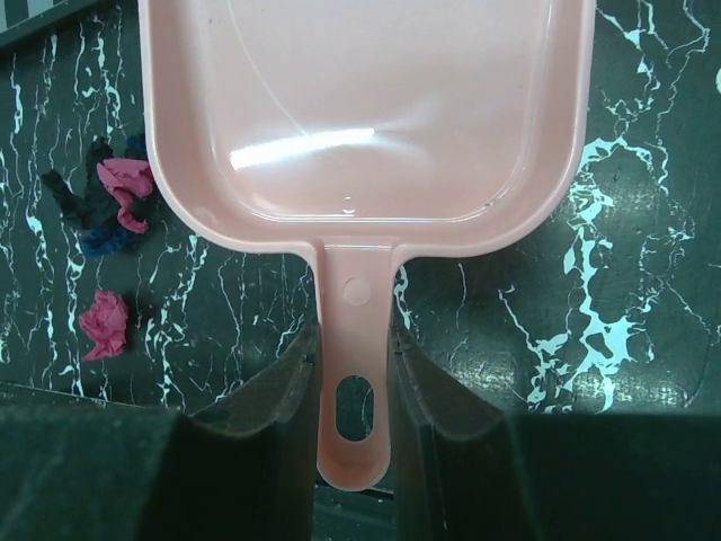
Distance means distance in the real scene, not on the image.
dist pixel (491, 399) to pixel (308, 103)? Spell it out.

twenty-three centimetres

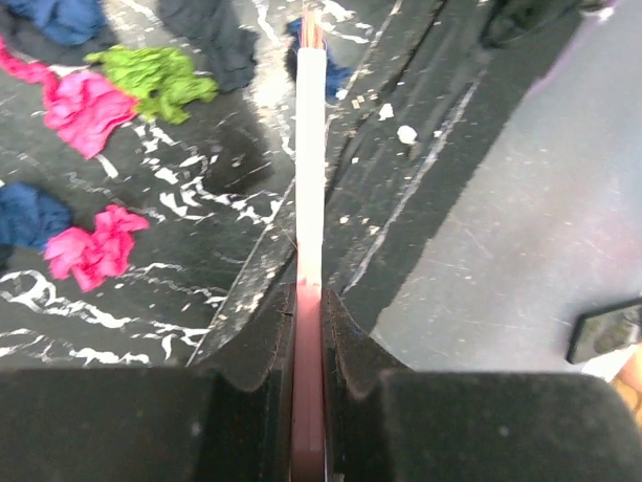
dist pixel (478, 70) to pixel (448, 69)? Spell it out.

three centimetres

